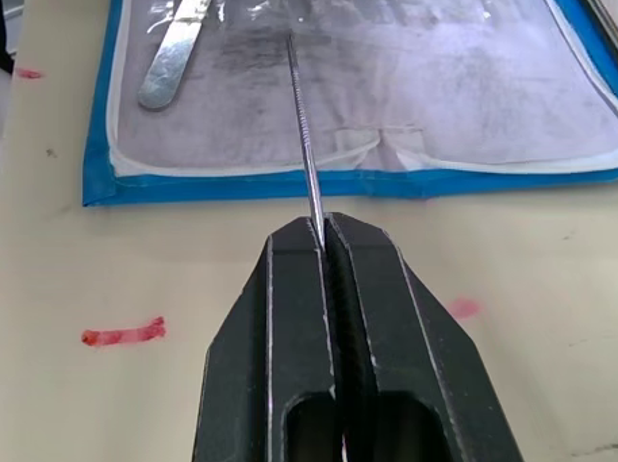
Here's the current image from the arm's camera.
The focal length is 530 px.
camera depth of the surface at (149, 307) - 5.7 in
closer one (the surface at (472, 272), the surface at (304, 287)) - the surface at (304, 287)
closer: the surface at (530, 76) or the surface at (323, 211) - the surface at (323, 211)
